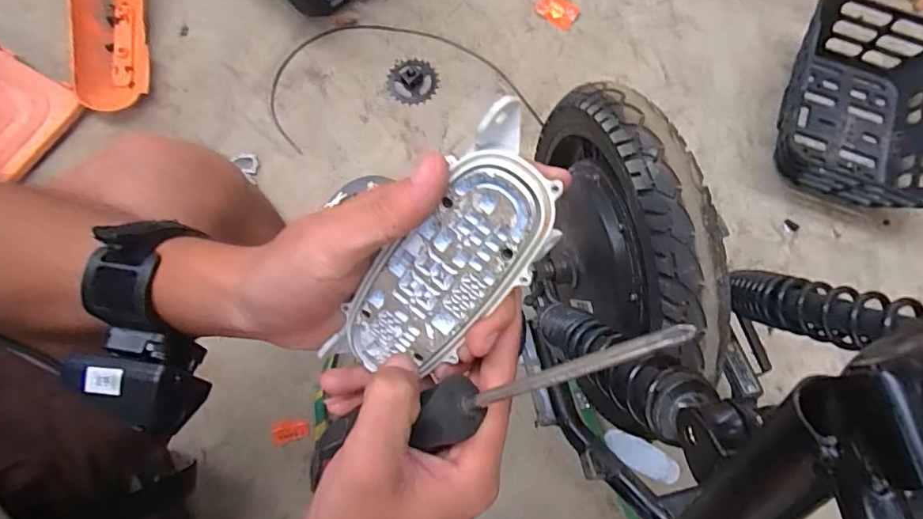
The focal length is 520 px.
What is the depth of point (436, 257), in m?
0.210
